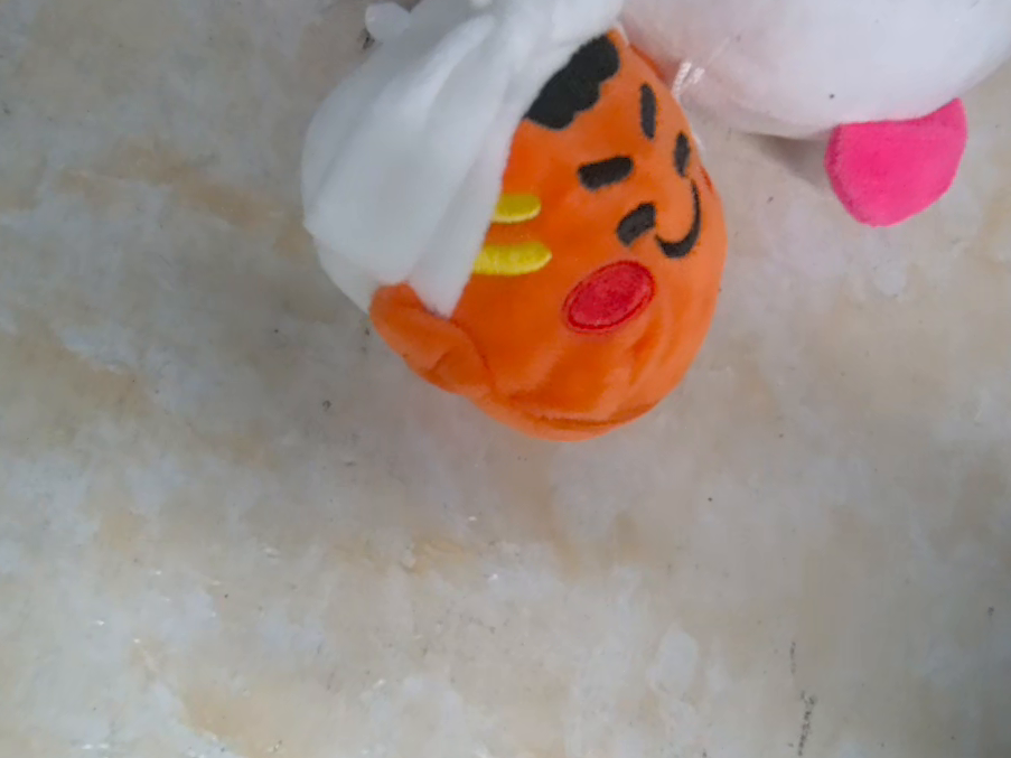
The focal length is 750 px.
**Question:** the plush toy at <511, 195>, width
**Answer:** 3.3 inches

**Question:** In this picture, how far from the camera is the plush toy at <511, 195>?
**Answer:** 5.4 inches

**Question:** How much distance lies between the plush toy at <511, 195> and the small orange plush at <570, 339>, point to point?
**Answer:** 1.1 inches

